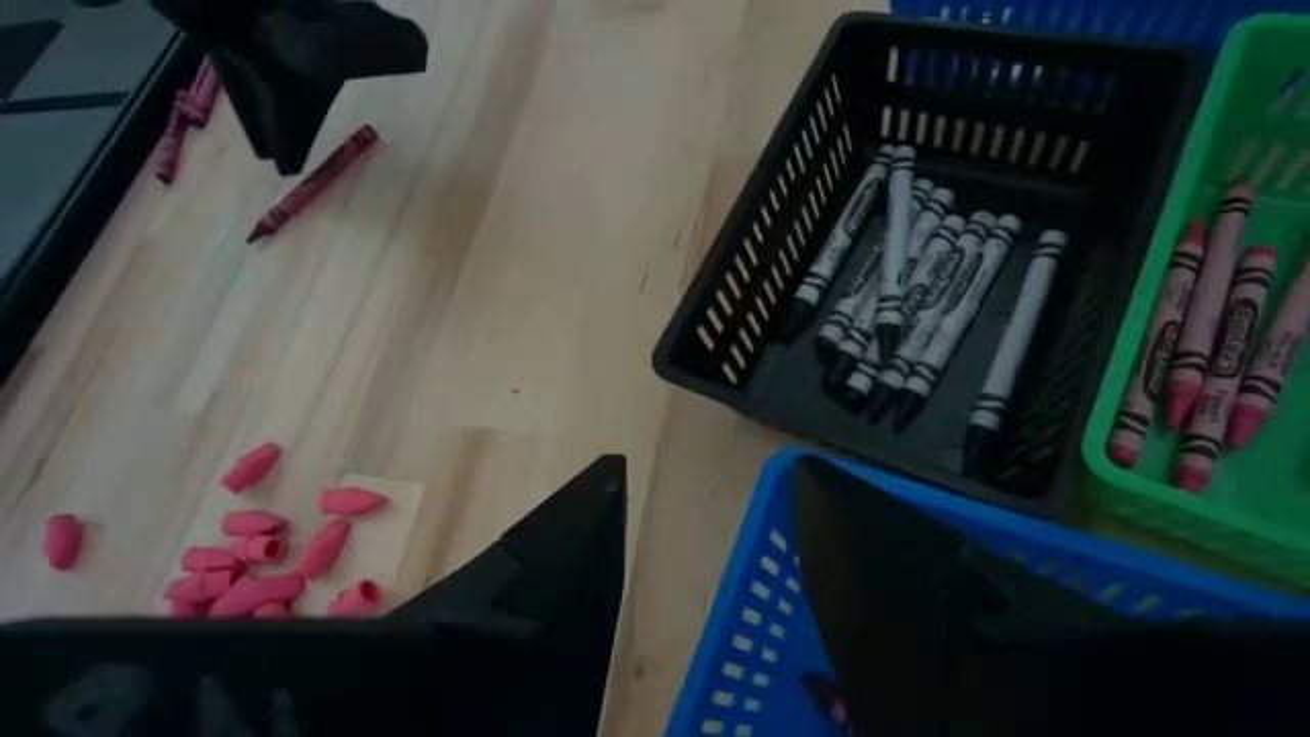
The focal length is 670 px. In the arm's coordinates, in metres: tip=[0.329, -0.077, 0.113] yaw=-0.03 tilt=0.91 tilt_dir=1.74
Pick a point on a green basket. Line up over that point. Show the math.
Green basket: pixel (1243, 521)
Spot straight below the gripper: (766, 583)
Error right in the image ~ 0.101 m
Error up in the image ~ 0.003 m
Image right, in the arm's axes = (cos(yaw), sin(yaw)) = (cos(-0.03), sin(-0.03)) = (1.000, -0.030)
Image up, in the arm's axes = (-sin(yaw), cos(yaw)) = (0.030, 1.000)
Move = error right * image right + error up * image up = 0.101 * (1.000, -0.030) + 0.003 * (0.030, 1.000) = (0.101, 0.000) m
Target = tip + move = (0.329, -0.077) + (0.101, 0.000) = (0.430, -0.077) m
Distance to move = sqrt(0.101**2 + 0.000**2) = 0.101 m
Lined up before the move (within 0.02 m)? 0.101 >= 0.02, so no
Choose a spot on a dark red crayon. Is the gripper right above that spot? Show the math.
Dark red crayon: pixel (324, 175)
Spot straight below the gripper: (766, 583)
Error right in the image ~ -0.226 m
Error up in the image ~ 0.241 m
Image right, in the arm's axes = (cos(yaw), sin(yaw)) = (cos(-0.03), sin(-0.03)) = (1.000, -0.030)
Image up, in the arm's axes = (-sin(yaw), cos(yaw)) = (0.030, 1.000)
Move = error right * image right + error up * image up = -0.226 * (1.000, -0.030) + 0.241 * (0.030, 1.000) = (-0.219, 0.248) m
Target = tip + move = (0.329, -0.077) + (-0.219, 0.248) = (0.110, 0.171) m
Distance to move = sqrt((-0.219)**2 + 0.248**2) = 0.331 m
Lined up (within 0.02 m)? 0.331 >= 0.02, so no
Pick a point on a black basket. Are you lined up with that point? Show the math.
Black basket: pixel (1044, 119)
Spot straight below the gripper: (766, 583)
Error right in the image ~ 0.108 m
Error up in the image ~ 0.152 m
Image right, in the arm's axes = (cos(yaw), sin(yaw)) = (cos(-0.03), sin(-0.03)) = (1.000, -0.030)
Image up, in the arm's axes = (-sin(yaw), cos(yaw)) = (0.030, 1.000)
Move = error right * image right + error up * image up = 0.108 * (1.000, -0.030) + 0.152 * (0.030, 1.000) = (0.113, 0.149) m
Target = tip + move = (0.329, -0.077) + (0.113, 0.149) = (0.442, 0.072) m
Distance to move = sqrt(0.113**2 + 0.149**2) = 0.187 m
Lined up (within 0.02 m)? 0.187 >= 0.02, so no
